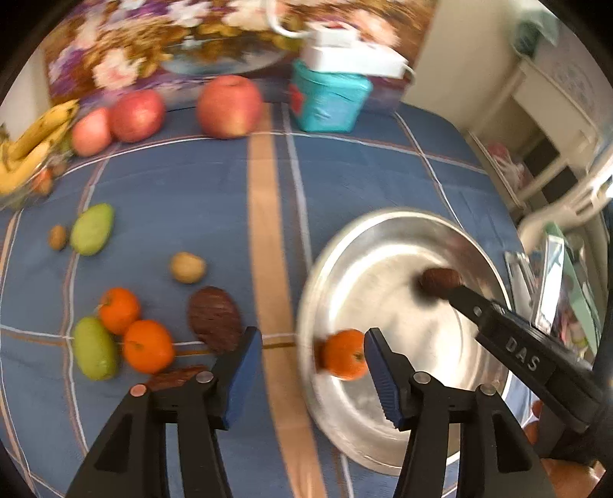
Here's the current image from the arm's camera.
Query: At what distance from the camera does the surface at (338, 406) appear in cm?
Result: 14.9 centimetres.
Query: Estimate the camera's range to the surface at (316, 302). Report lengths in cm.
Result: 15.4 centimetres.
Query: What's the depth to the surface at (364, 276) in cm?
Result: 19.9 centimetres.
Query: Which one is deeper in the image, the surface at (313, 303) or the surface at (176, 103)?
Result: The surface at (176, 103).
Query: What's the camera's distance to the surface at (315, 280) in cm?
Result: 15.8 centimetres.
